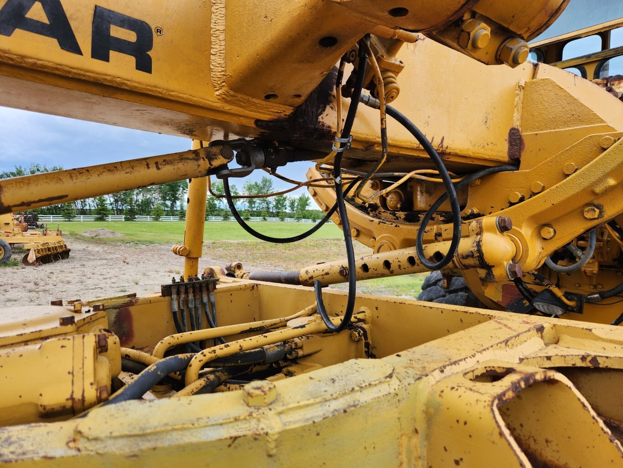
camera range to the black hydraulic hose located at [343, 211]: 1.39m
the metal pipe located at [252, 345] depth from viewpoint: 1.48m
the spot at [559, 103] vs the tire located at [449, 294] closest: the spot at [559, 103]
